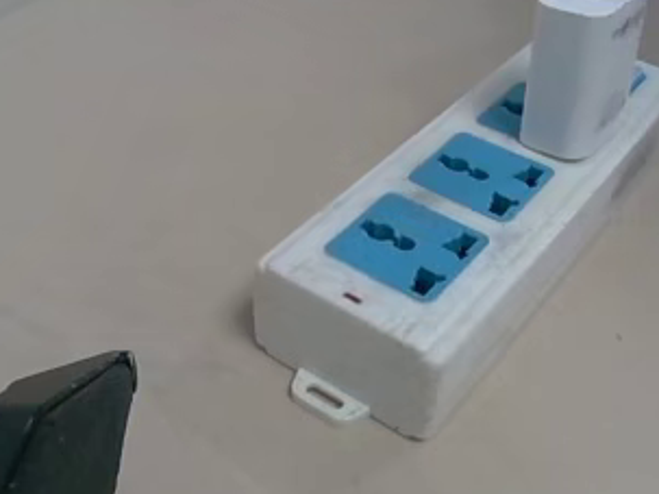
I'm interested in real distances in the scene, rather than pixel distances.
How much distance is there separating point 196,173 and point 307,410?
11.1 cm

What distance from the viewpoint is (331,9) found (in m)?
0.403

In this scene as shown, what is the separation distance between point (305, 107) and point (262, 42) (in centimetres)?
5.3

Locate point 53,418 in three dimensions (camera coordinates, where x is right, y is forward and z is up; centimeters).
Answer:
(-2.5, 7.7, -1.6)

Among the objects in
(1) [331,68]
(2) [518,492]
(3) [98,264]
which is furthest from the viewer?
(1) [331,68]

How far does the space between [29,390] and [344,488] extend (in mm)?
142

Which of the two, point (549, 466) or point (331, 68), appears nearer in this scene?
point (549, 466)

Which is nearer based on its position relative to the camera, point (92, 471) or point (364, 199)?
point (92, 471)

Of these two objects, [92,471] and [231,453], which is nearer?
[92,471]

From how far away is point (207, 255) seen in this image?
275mm

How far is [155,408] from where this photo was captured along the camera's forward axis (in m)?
0.229

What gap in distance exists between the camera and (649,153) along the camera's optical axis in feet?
1.032

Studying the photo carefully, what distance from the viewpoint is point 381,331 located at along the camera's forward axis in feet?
0.690

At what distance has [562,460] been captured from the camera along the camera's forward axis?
8.78 inches

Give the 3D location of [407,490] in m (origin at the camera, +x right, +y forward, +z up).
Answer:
(0.020, 0.214, -0.062)

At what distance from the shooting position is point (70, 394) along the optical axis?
3.27 inches

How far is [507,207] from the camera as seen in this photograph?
25.1 cm

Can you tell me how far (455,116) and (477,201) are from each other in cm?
4.4

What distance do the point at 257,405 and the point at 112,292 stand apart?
0.203 feet

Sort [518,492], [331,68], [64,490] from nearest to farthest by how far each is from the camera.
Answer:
[64,490], [518,492], [331,68]

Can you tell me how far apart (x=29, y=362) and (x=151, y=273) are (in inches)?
1.86

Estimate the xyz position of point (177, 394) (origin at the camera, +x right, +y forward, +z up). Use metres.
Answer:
(-0.042, 0.233, -0.041)

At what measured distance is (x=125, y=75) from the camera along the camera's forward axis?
0.353 m
